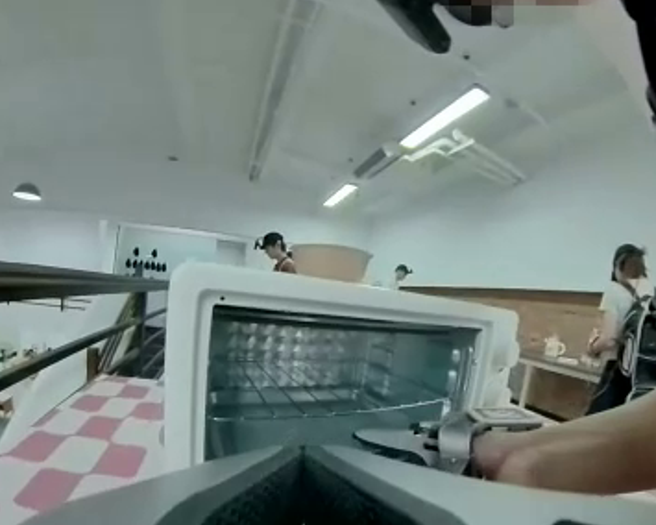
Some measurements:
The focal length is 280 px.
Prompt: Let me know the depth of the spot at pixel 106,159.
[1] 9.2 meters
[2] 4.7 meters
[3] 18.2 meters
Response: 2

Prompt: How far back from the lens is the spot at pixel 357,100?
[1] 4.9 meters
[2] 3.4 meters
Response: 2

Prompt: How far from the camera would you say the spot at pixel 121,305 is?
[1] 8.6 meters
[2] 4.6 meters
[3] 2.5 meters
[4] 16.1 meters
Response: 2

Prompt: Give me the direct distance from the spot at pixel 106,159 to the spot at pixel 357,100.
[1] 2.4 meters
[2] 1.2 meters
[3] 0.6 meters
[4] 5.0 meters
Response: 4

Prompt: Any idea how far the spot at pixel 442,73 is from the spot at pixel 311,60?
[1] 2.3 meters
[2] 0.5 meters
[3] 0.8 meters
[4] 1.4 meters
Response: 4

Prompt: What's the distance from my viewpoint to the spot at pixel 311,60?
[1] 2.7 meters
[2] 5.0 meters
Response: 1

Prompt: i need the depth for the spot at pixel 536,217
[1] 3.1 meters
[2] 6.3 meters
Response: 1

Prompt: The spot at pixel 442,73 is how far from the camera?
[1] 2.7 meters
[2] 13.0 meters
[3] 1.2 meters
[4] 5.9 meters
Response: 1

